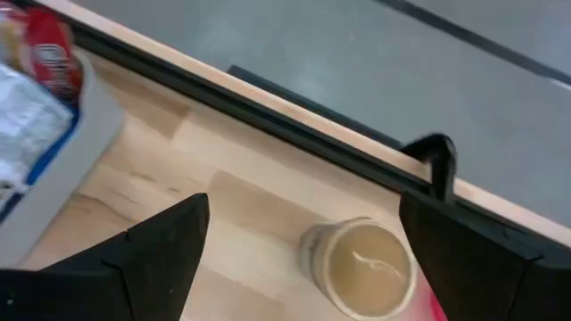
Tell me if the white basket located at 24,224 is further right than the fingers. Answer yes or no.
No

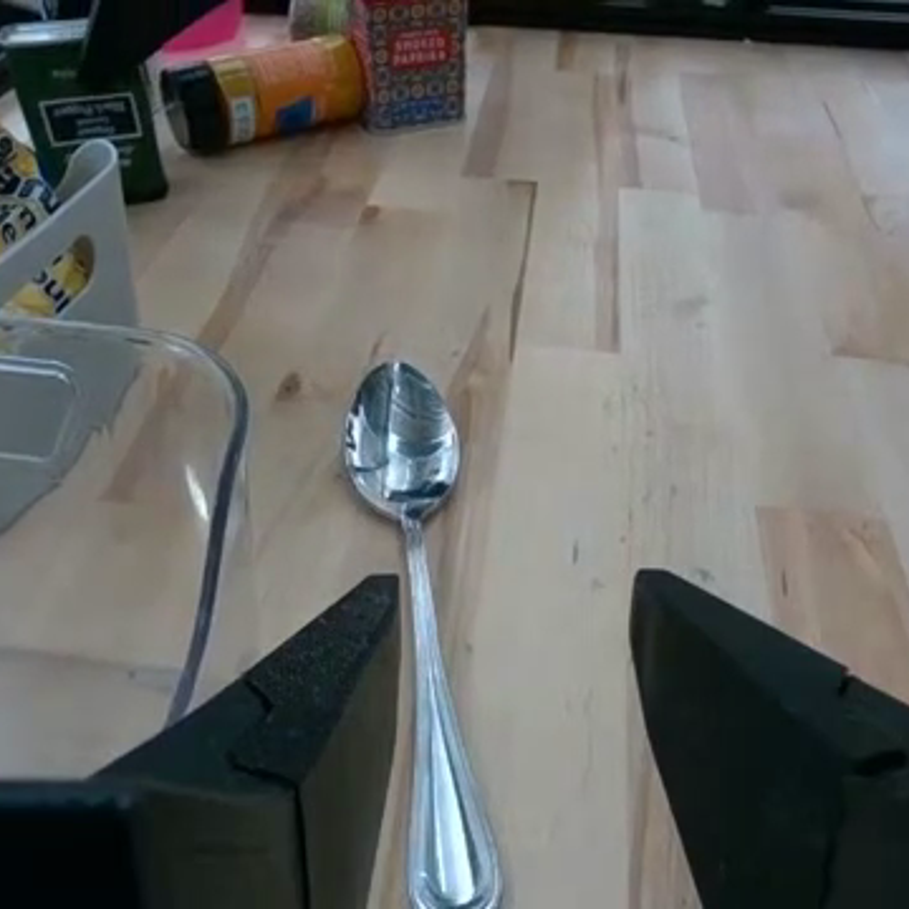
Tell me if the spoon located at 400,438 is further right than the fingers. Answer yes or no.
No

